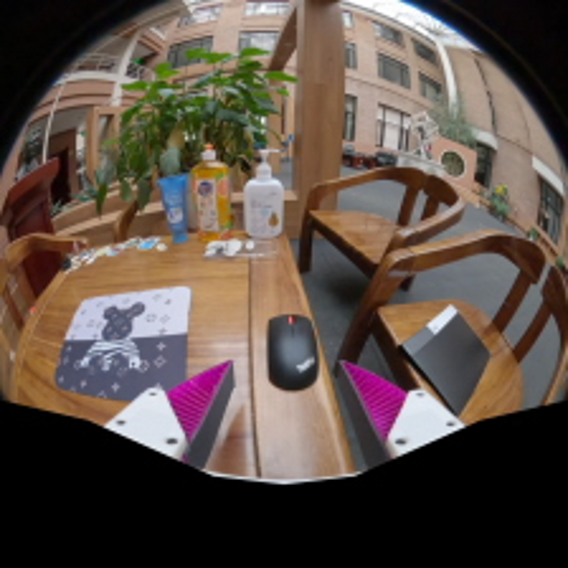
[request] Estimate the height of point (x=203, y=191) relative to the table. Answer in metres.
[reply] Approximately 0.118 metres
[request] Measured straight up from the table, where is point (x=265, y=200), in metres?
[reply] Approximately 0.088 metres
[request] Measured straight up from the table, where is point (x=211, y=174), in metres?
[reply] Approximately 0.154 metres
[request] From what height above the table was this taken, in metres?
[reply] Approximately 0.222 metres
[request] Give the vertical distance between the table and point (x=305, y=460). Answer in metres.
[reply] Approximately 0.000 metres
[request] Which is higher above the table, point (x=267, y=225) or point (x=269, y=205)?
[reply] Point (x=269, y=205)
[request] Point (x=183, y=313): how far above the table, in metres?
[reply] Approximately 0.000 metres
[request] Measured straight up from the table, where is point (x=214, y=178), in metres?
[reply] Approximately 0.145 metres
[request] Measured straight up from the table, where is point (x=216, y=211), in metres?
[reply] Approximately 0.071 metres
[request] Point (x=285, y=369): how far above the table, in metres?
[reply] Approximately 0.019 metres
